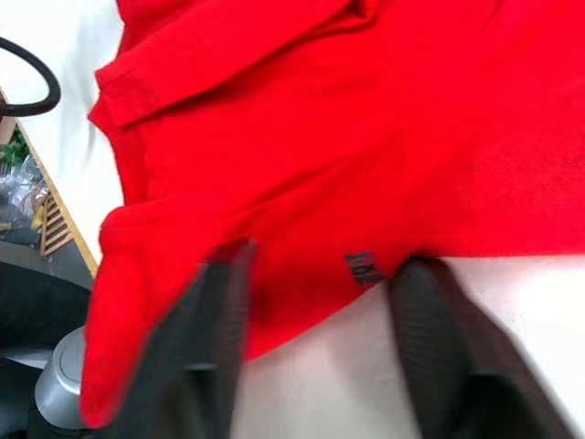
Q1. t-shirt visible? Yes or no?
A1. Yes

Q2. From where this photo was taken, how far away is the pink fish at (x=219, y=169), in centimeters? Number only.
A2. Can't see any pink fish

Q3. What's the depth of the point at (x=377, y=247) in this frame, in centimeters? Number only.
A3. 8.5

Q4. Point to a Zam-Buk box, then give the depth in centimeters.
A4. Can't see any Zam-Buk box

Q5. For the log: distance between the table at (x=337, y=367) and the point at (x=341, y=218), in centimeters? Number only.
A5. 4.2

